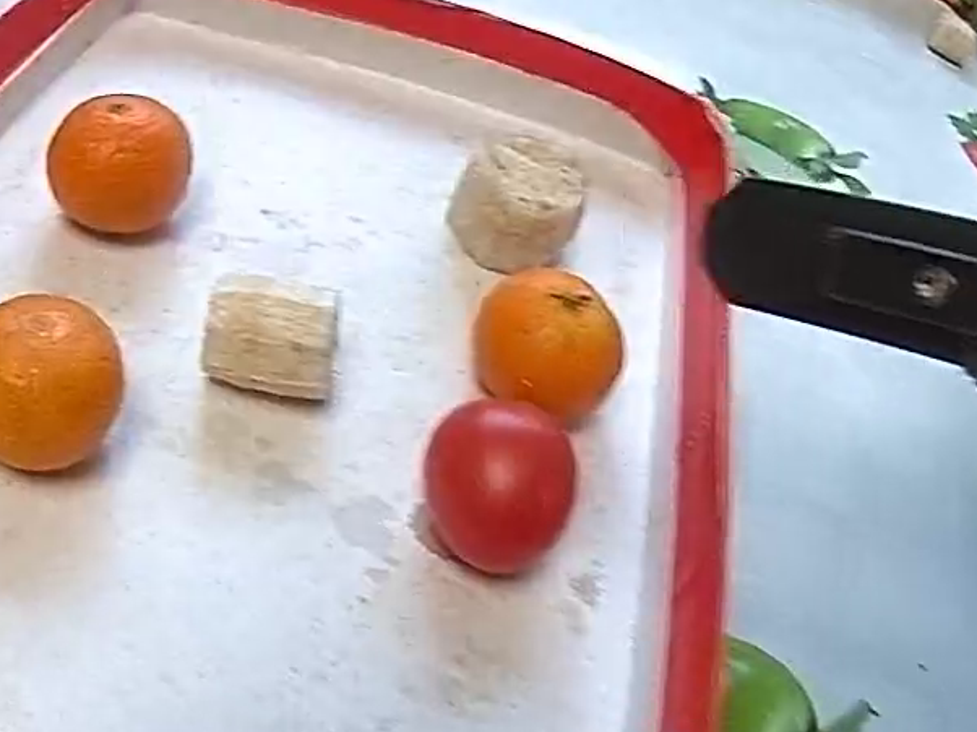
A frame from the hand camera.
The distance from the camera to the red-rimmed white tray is 8.1 inches.
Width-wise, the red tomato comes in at 1.2 inches.
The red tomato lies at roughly 7.4 inches from the camera.
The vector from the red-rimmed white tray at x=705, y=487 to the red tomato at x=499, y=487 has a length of 1.8 inches.
